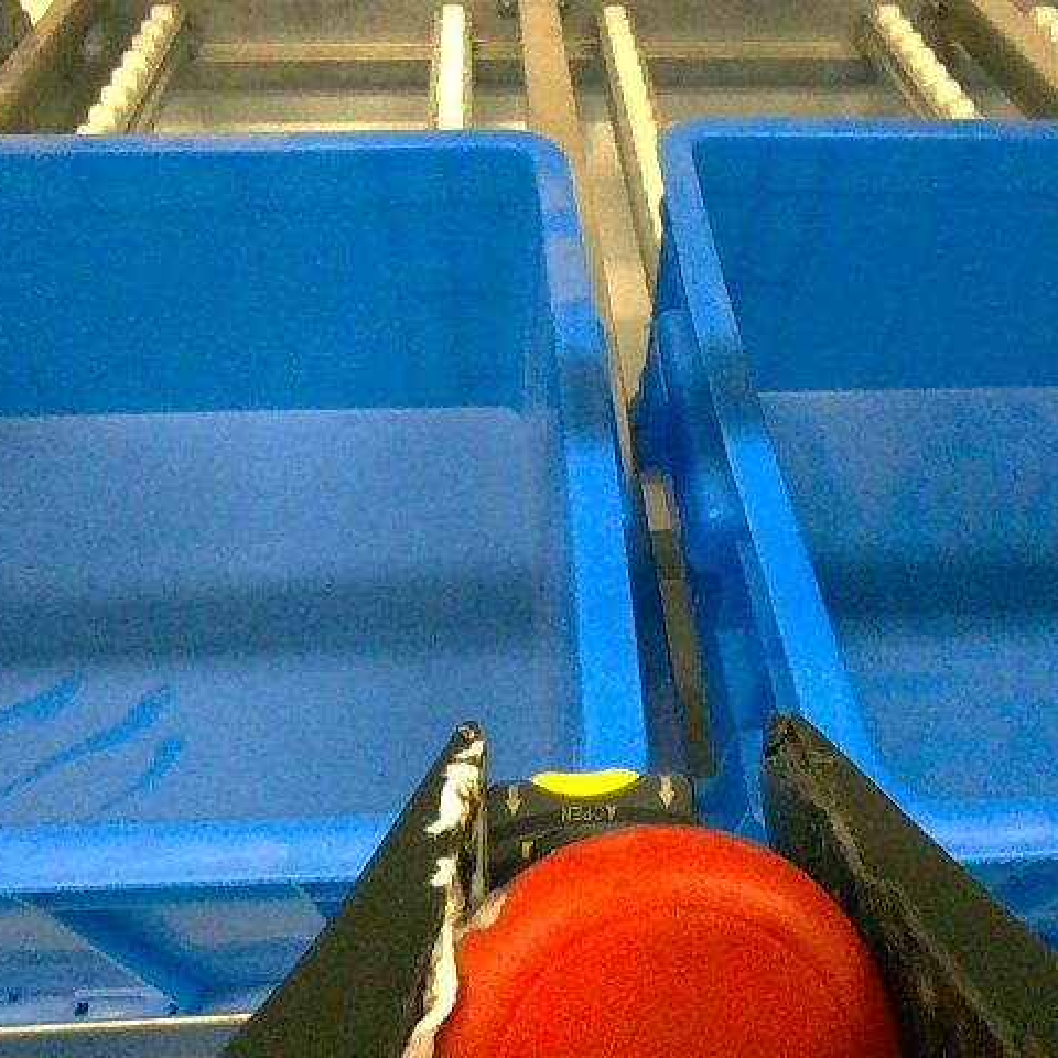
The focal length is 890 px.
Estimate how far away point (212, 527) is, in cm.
44.8
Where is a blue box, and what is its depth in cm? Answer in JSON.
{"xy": [225, 490], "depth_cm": 46.2}
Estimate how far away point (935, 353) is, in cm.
49.5
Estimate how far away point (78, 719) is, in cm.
38.5
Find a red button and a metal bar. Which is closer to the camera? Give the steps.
Red button: at (651, 942), depth: about 6.5 cm
Metal bar: at (1008, 45), depth: about 84.6 cm
Comparison: 6.5 < 84.6
Closer to the camera: red button
